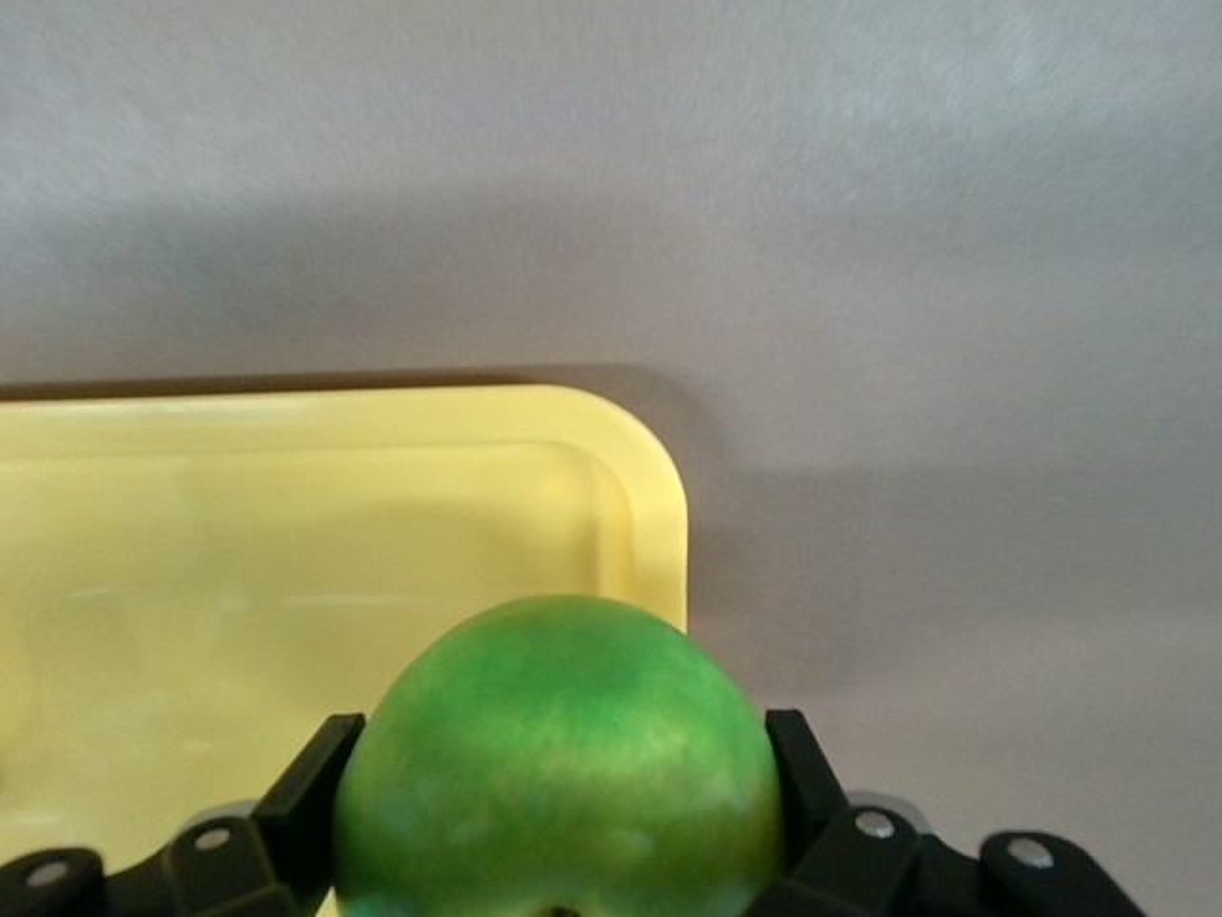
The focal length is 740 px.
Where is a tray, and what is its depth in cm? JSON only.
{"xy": [226, 564], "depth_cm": 22.3}
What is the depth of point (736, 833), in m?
0.11
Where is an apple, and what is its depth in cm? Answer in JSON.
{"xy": [562, 763], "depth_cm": 11.1}
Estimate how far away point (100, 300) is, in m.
0.20
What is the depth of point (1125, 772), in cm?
25.8
